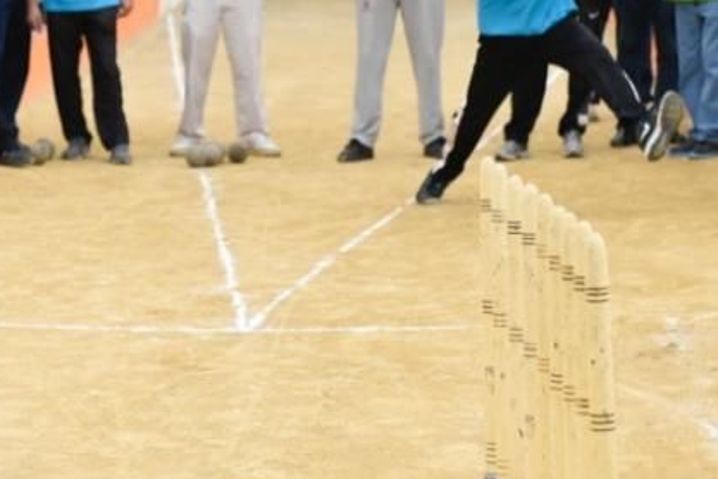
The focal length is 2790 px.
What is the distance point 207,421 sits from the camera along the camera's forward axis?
8766mm

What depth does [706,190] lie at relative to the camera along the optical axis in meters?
14.2

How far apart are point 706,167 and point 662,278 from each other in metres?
3.79

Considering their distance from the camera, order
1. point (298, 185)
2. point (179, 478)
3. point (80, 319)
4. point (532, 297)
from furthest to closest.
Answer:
point (298, 185), point (80, 319), point (179, 478), point (532, 297)

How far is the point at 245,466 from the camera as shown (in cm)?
813

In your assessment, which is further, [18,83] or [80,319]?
[18,83]

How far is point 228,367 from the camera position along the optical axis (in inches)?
380

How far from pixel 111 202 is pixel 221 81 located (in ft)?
24.8

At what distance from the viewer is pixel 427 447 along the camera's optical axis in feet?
27.5

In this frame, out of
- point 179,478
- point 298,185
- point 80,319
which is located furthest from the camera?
point 298,185

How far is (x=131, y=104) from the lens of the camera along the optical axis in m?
20.0

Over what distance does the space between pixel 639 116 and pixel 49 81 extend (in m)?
8.14

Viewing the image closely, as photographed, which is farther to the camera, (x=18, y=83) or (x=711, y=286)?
(x=18, y=83)

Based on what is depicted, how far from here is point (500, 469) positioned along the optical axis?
298 inches

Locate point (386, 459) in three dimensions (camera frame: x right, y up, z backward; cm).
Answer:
(8, -64, -823)

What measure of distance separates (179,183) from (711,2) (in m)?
3.02

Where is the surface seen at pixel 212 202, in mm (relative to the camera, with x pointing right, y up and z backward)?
(-744, 188, -14194)

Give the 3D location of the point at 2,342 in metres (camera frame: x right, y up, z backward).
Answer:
(-1.30, -0.37, -10.14)

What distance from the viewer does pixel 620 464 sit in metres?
8.13

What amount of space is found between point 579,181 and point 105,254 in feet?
10.6

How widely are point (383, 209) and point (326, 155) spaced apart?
8.71 ft

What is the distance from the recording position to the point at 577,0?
16.4 meters

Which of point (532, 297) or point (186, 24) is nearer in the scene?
point (532, 297)
